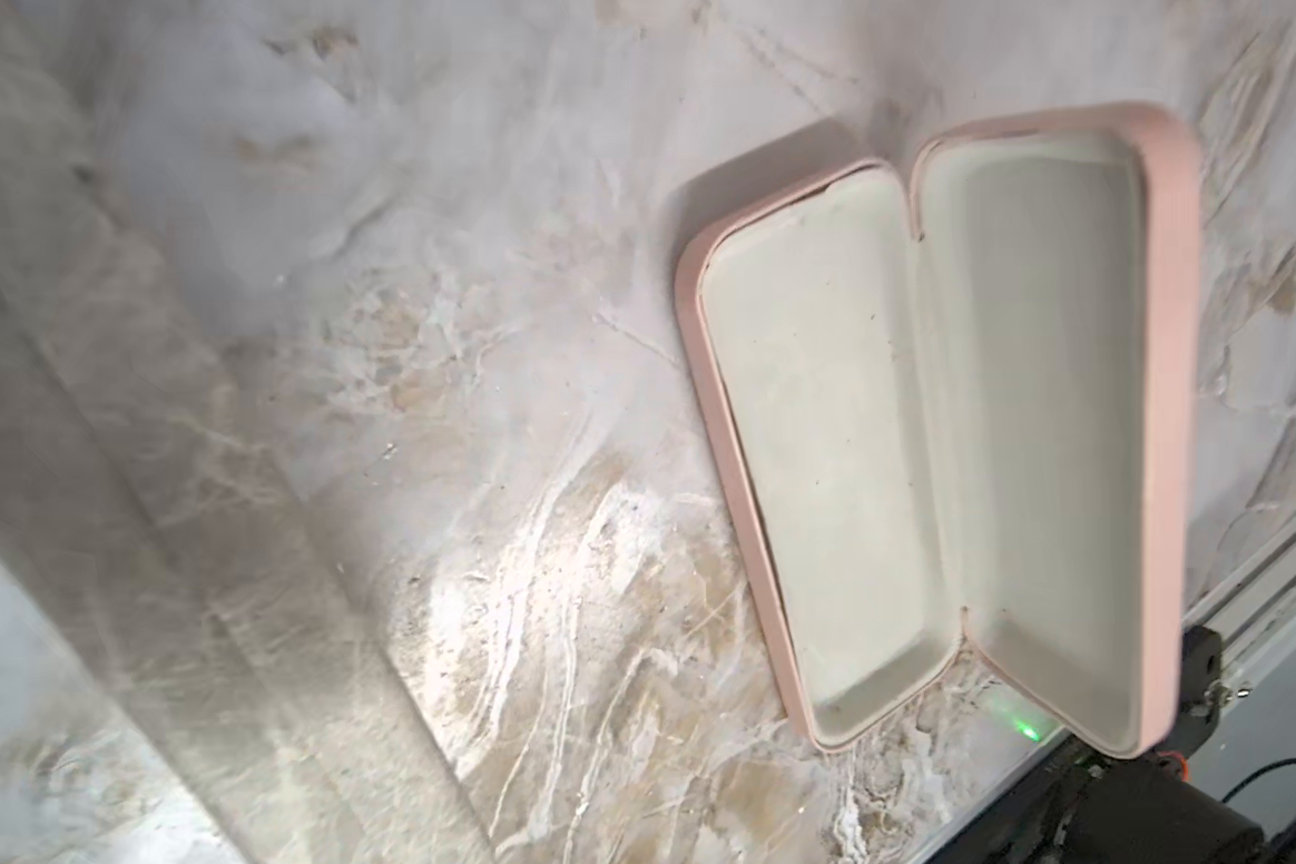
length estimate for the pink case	17 cm
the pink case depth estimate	18 cm
